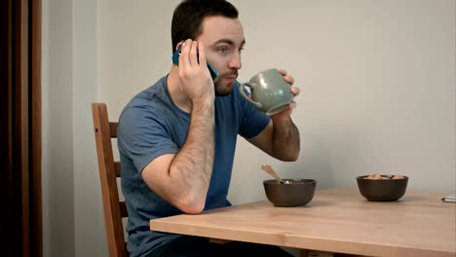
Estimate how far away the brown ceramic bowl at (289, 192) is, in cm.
137.6
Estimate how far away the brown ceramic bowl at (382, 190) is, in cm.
145.5
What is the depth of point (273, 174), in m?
1.464
